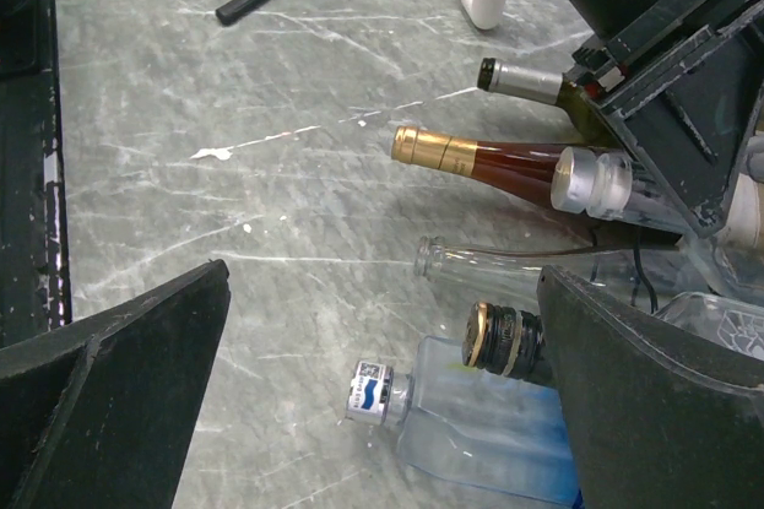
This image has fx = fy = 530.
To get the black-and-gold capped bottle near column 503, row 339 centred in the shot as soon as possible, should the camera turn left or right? right
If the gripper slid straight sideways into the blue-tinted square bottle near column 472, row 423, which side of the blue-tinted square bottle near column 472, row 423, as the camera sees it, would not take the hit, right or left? right
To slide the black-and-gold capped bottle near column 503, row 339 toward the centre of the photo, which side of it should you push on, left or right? right
